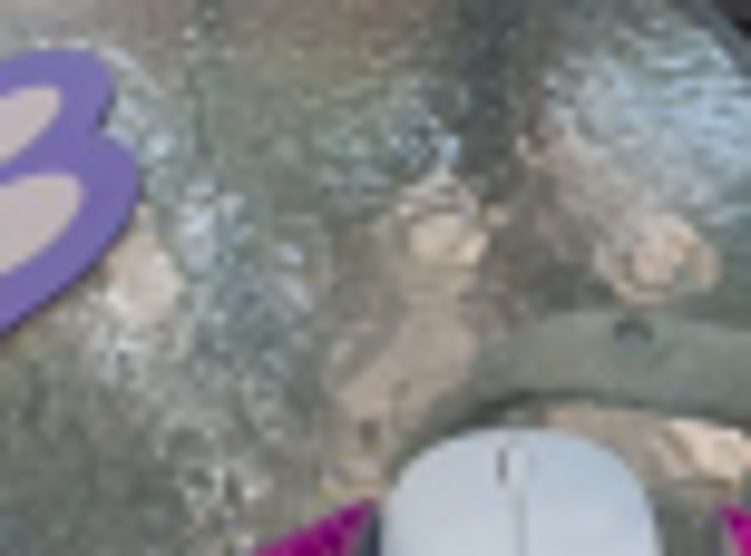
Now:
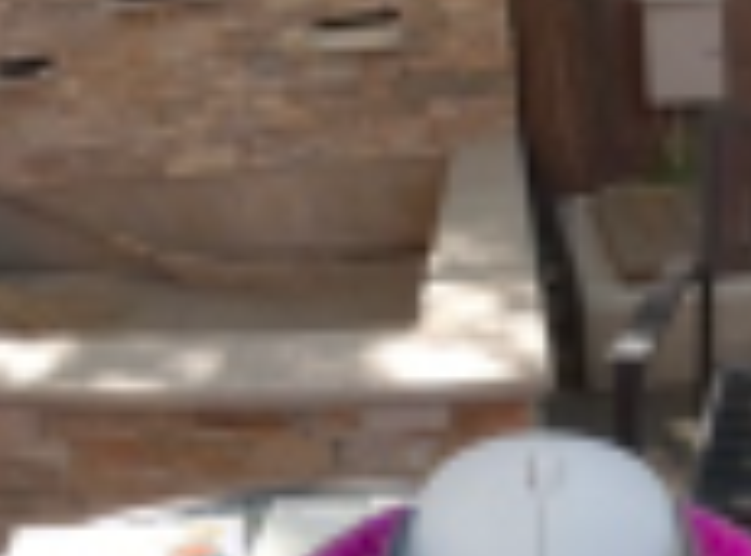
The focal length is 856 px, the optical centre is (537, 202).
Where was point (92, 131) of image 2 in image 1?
out of view
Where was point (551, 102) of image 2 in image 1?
out of view
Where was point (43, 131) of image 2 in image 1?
out of view
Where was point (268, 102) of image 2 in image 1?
out of view
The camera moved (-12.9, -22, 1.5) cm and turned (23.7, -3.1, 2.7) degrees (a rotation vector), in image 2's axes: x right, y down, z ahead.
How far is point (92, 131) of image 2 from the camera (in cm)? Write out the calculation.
Same point in image 1: out of view, so can't triangulate
Depth by eye ≈ 318.8 cm
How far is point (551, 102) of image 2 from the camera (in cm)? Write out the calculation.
Same point in image 1: out of view, so can't triangulate
Depth by eye ≈ 313.6 cm
